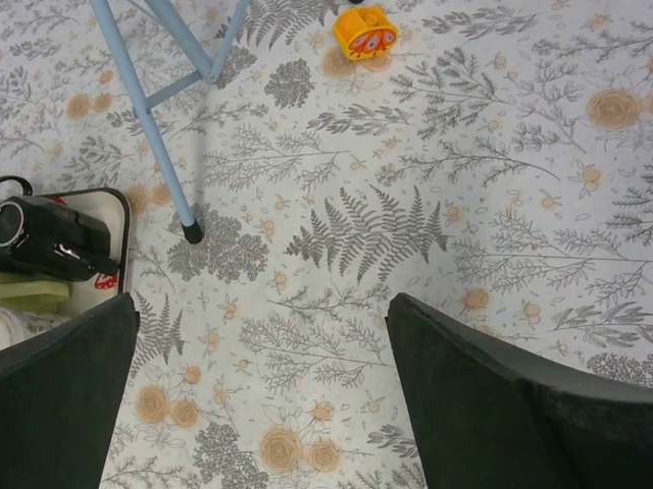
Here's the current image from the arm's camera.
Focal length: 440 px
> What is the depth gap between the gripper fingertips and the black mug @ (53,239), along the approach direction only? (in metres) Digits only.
0.215
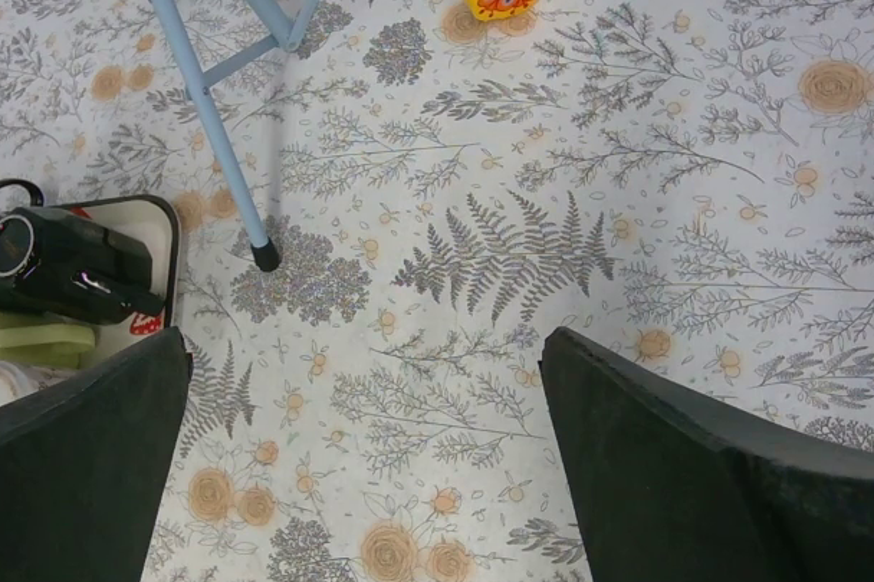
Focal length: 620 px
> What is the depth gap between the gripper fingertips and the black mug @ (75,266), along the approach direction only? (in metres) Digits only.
0.214
